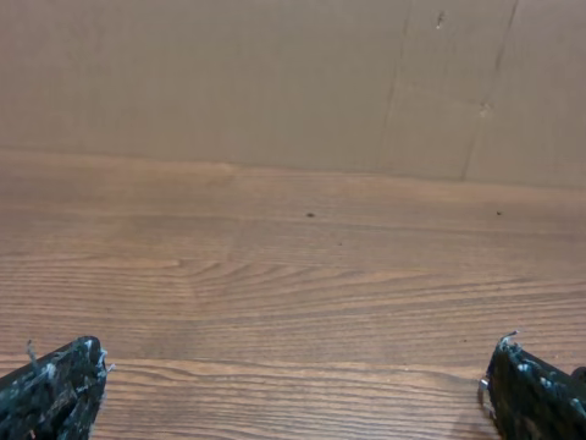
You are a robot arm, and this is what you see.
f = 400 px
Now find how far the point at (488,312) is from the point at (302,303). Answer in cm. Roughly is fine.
18
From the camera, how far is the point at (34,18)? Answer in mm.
517
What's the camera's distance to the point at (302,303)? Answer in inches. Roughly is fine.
14
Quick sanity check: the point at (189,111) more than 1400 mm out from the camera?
No.
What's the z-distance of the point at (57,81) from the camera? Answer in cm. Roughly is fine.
56
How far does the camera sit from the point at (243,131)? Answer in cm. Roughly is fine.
59
